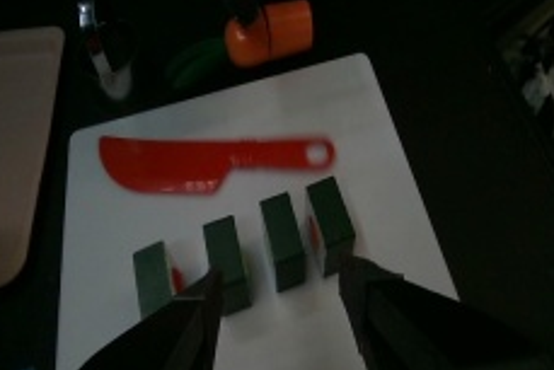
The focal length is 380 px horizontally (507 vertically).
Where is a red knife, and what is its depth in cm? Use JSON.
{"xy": [206, 160], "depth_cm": 31.1}
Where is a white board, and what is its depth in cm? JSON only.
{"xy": [424, 221], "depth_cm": 28.5}
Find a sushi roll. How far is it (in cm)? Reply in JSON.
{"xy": [228, 257], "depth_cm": 23.7}
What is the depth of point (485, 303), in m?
0.26
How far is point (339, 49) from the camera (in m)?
0.35
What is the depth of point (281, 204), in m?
0.25
